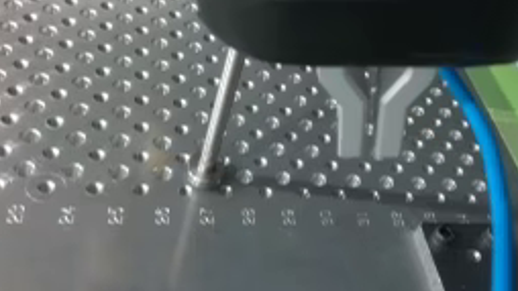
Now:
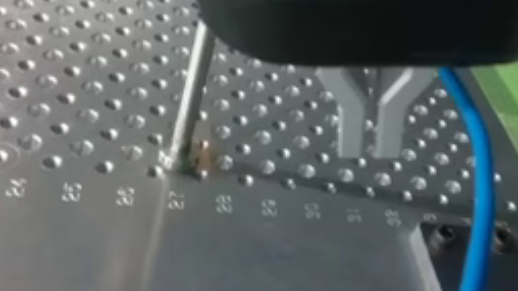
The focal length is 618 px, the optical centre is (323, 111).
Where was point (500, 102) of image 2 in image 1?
[490, 98]
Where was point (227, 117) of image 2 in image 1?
[244, 131]
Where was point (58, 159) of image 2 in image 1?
[99, 185]
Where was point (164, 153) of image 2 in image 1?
[192, 173]
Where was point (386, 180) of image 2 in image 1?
[390, 182]
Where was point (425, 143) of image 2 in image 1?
[422, 143]
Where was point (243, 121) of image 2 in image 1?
[259, 134]
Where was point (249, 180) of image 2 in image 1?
[269, 192]
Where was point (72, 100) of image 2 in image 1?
[105, 126]
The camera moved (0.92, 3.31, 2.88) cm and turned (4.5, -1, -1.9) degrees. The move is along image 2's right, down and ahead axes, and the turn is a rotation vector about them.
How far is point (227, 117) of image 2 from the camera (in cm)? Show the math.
Same point in image 1: (244, 131)
Lens distortion: small
Corrected for the turn = (244, 131) rotated by (-4.5, 1, 1.9) degrees = (253, 177)
Disparity in y = 177 - 117 = 60 px
Pixels from centre = 177 - 111 = 66 px
Depth = (focal length * move down - pixels from centre * move ahead) / disparity = (618 * 3.31 - 66 * 2.88) / 60 = (2045.58 - 190.08) / 60 = 1855.5 / 60 = 30.9 cm
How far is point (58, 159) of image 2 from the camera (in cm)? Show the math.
Same point in image 1: (99, 185)
Lens distortion: small
Corrected for the turn = (99, 185) rotated by (-4.5, 1, 1.9) degrees = (105, 227)
Disparity in y = 227 - 159 = 68 px
Pixels from centre = 227 - 111 = 116 px
Depth = (focal length * move down - pixels from centre * move ahead) / disparity = (618 * 3.31 - 116 * 2.88) / 68 = (2045.58 - 334.08) / 68 = 1711.5 / 68 = 25.2 cm
